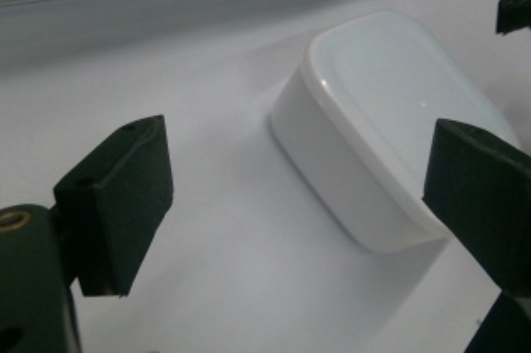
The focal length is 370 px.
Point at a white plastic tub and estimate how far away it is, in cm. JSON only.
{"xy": [379, 82], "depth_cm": 19.2}
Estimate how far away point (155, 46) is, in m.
0.22
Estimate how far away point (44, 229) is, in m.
0.07
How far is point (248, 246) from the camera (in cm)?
18.8
